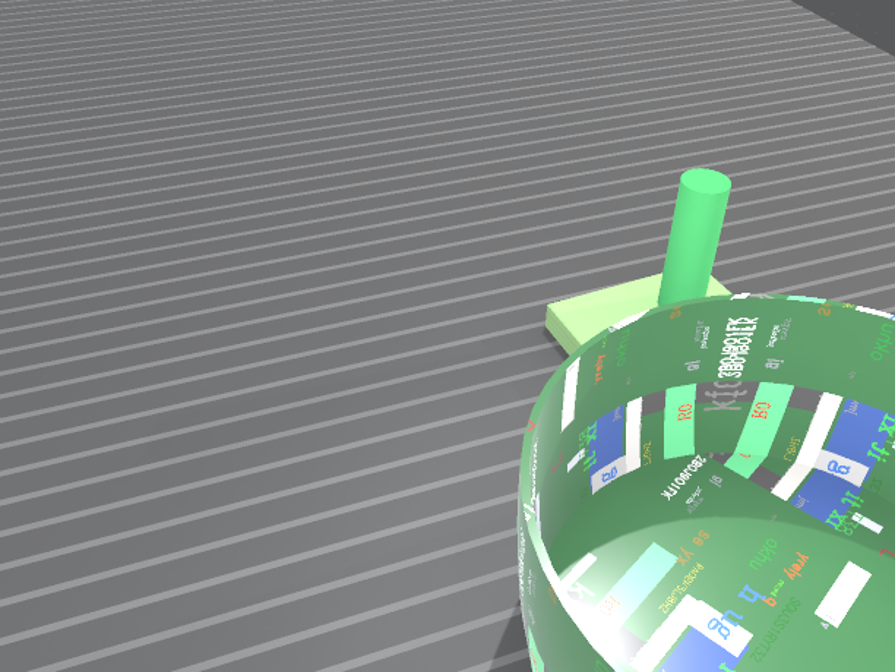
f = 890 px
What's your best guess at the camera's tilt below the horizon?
40 degrees
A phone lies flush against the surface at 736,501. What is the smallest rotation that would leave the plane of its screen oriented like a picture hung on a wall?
90 degrees
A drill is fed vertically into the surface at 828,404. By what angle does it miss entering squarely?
84 degrees
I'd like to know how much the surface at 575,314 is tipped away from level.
0 degrees
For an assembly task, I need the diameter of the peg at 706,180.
0.6 in
